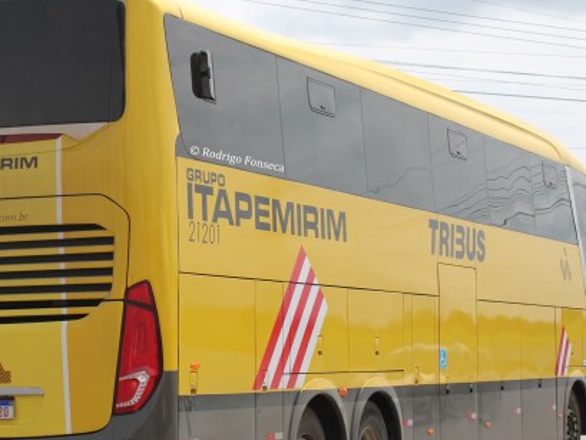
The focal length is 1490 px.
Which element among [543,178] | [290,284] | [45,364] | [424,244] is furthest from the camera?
[543,178]

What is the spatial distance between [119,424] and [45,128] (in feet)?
7.10

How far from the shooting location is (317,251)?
12720mm

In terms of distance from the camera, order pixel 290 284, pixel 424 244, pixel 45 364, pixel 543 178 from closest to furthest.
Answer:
pixel 45 364 → pixel 290 284 → pixel 424 244 → pixel 543 178

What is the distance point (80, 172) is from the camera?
10.4 meters

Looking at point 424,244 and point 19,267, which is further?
point 424,244

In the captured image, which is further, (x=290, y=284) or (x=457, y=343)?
(x=457, y=343)

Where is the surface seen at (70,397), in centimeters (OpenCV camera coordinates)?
(-153, 123, 1025)

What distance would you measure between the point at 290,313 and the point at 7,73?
3.07m

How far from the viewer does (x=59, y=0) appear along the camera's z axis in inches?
425

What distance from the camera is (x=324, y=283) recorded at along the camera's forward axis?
12.8 metres

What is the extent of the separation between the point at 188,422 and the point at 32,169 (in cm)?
209

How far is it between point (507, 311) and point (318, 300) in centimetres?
521

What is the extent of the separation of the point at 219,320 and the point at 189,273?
0.55 m

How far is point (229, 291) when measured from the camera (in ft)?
36.8

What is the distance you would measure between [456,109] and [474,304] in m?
2.16

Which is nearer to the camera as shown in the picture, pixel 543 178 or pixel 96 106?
pixel 96 106

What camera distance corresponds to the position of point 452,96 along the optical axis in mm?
16689

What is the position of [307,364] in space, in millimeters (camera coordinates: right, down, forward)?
(119, 1199, 12373)

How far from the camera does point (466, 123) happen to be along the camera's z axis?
16.7m

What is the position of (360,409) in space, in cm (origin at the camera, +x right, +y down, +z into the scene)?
(60, 168, 1327)

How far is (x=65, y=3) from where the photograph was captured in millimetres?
10779

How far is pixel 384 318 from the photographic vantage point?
552 inches
